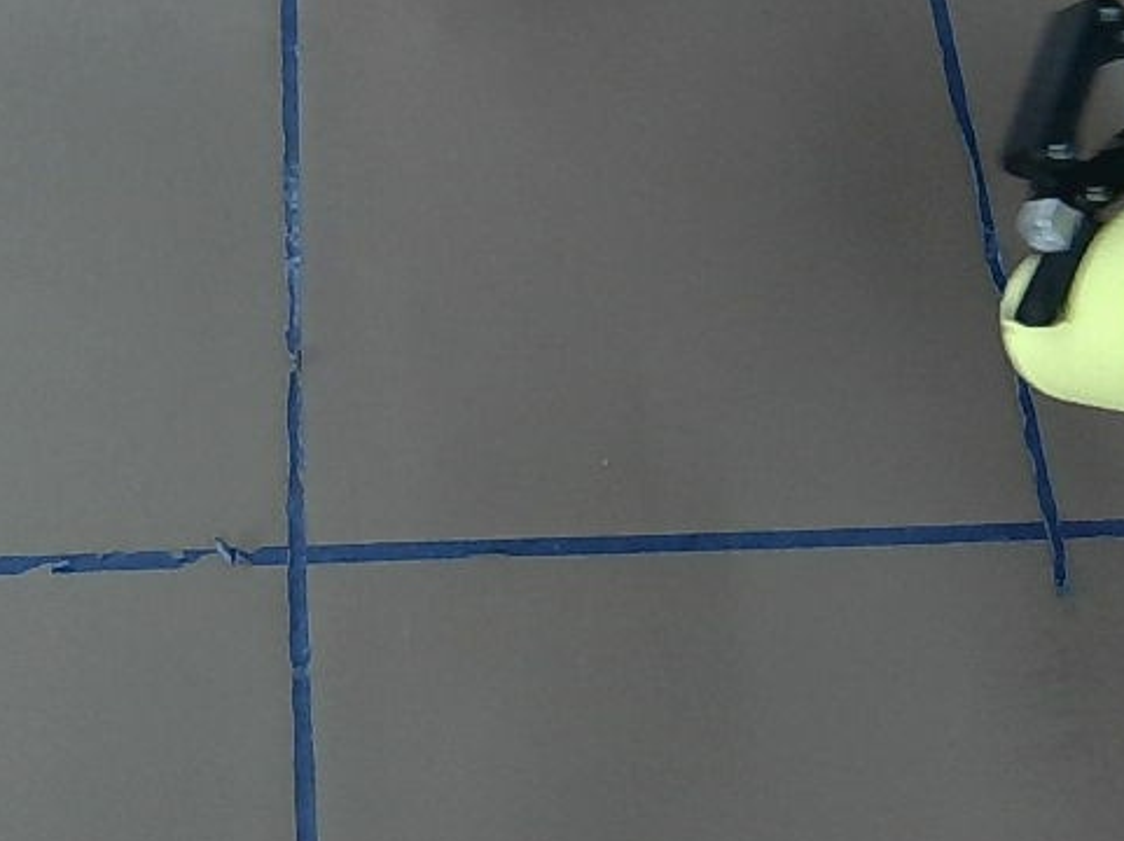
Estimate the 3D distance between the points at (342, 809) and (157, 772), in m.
0.092
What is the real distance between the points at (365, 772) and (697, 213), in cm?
37.1
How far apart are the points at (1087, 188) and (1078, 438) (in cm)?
39.9
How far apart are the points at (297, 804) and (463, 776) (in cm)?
8.2
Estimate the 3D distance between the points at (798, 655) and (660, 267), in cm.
23.0
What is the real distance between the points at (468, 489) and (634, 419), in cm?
10.1
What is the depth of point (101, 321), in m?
0.883
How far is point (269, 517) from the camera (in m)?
0.843
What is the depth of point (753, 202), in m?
0.932
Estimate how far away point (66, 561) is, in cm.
82.5
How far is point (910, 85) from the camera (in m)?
0.971
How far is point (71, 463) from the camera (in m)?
0.848
